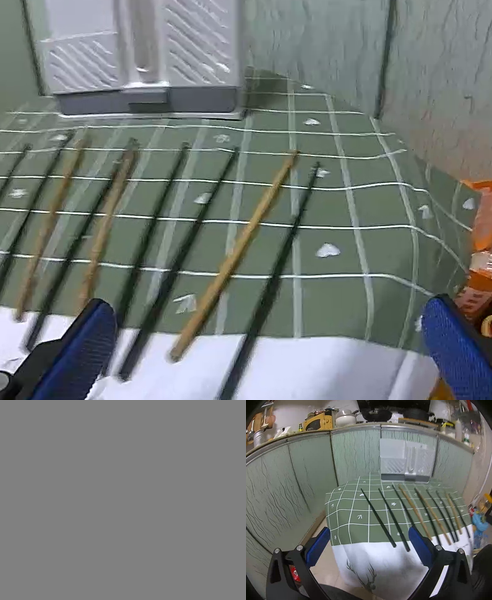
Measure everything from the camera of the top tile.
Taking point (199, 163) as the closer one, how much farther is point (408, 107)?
31.5 centimetres
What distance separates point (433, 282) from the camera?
28.7 centimetres
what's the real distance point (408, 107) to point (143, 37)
52.1 centimetres
